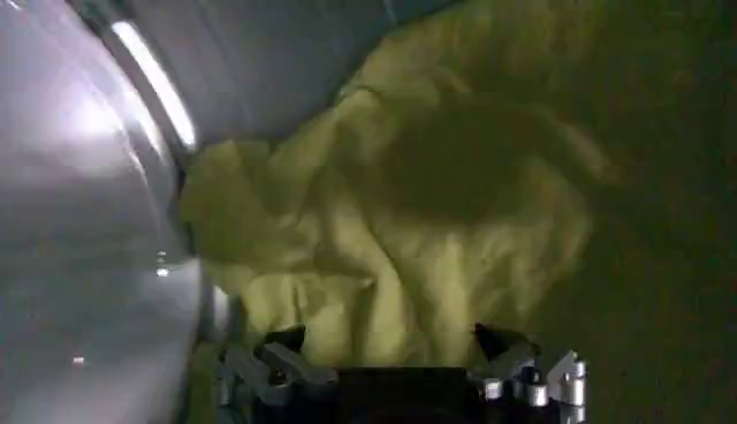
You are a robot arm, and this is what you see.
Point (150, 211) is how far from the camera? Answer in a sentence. Seen from the camera, point (150, 211) lies at a depth of 26.7 cm.
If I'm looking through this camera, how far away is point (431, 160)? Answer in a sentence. The estimated depth of point (431, 160) from the camera is 27.1 cm.
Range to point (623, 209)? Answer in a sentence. Seen from the camera, point (623, 209) lies at a depth of 25.3 cm.
